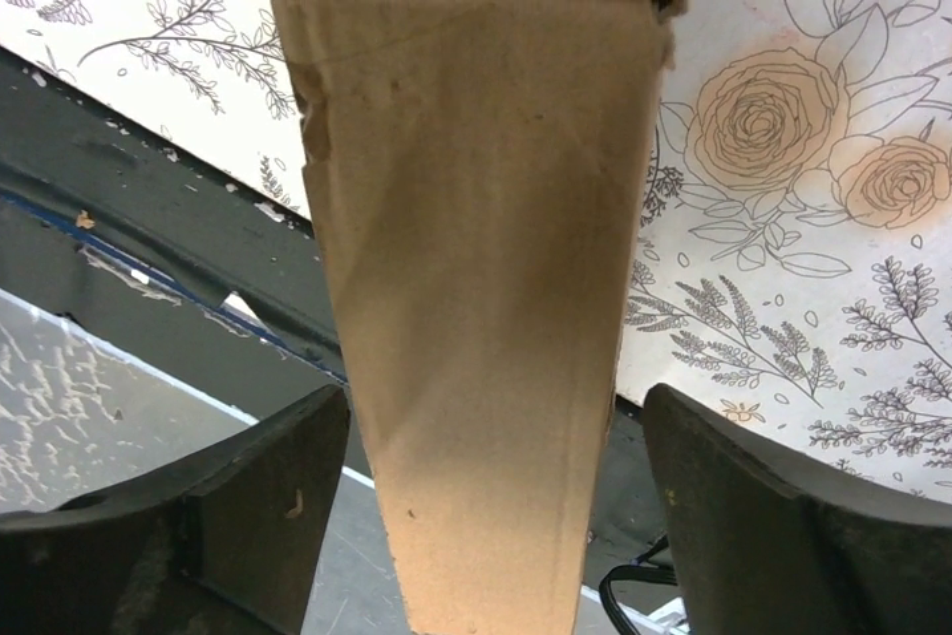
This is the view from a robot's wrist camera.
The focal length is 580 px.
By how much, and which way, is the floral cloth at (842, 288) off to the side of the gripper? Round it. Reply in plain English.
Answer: In the left-right direction, the floral cloth at (842, 288) is displaced from the claw by 11 centimeters right.
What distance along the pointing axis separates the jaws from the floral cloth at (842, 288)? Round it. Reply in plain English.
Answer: Counting only the direction the gripper points, the floral cloth at (842, 288) is ahead of the jaw tips by 4 centimeters.
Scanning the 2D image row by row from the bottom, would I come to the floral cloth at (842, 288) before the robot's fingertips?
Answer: No.
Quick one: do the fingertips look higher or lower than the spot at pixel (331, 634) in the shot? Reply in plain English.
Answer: In the shot, the fingertips appear higher than the spot at pixel (331, 634).
